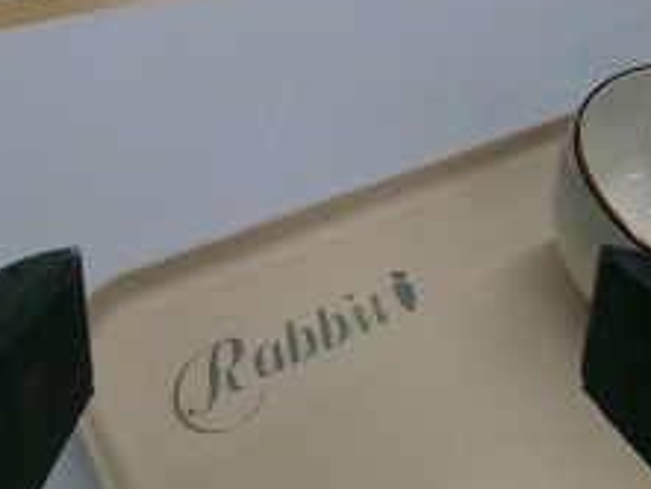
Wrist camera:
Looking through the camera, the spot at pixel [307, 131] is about 0.320 metres away.
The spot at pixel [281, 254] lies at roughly 0.254 metres from the camera.
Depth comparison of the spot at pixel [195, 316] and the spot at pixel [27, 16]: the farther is the spot at pixel [27, 16].
